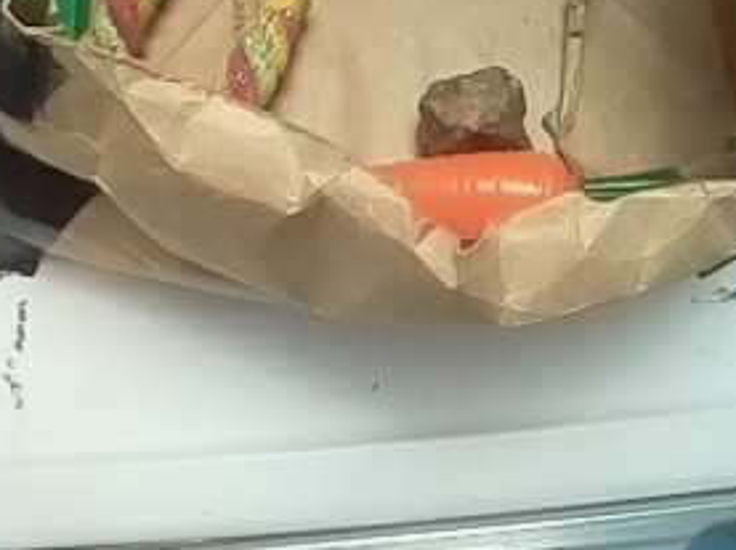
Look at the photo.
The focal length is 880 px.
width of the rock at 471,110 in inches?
1.3 inches

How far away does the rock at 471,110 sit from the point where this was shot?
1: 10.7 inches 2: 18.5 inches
1

